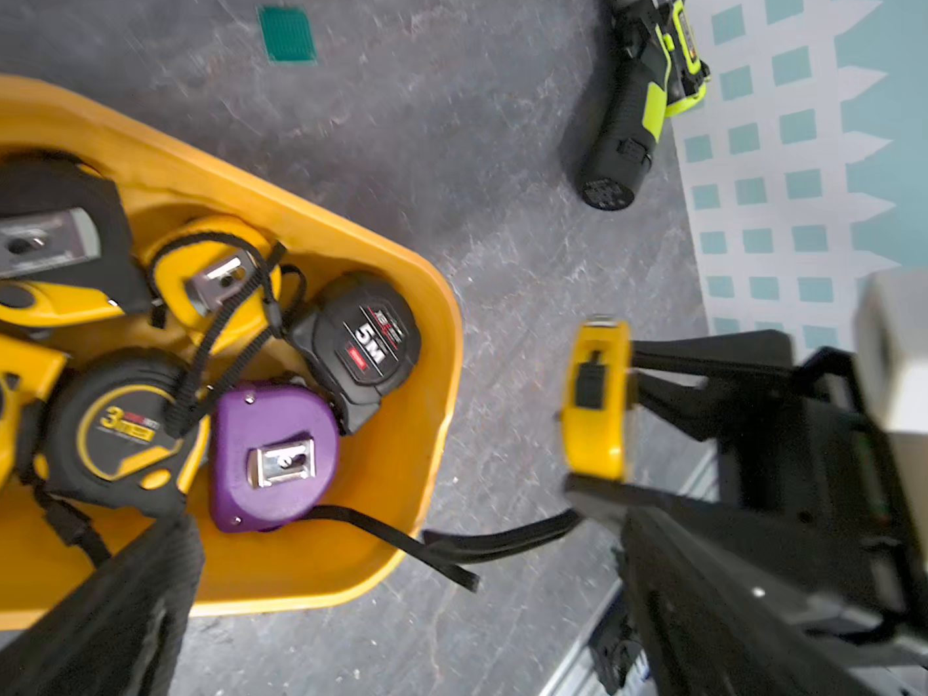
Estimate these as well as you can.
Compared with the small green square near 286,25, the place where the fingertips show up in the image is lower.
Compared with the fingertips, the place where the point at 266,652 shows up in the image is lower.
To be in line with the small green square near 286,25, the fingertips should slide 7 centimetres left.
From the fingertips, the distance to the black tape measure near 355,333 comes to 15 centimetres.
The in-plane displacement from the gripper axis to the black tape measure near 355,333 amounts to 2 centimetres left and 4 centimetres down.
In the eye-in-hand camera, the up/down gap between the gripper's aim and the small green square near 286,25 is 10 centimetres up.
